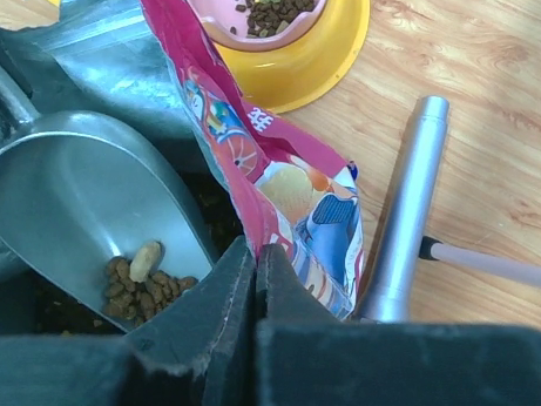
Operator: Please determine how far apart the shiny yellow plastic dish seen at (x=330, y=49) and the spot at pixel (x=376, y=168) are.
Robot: ~11.3 centimetres
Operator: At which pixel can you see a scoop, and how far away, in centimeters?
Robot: (x=80, y=204), 22.7 centimetres
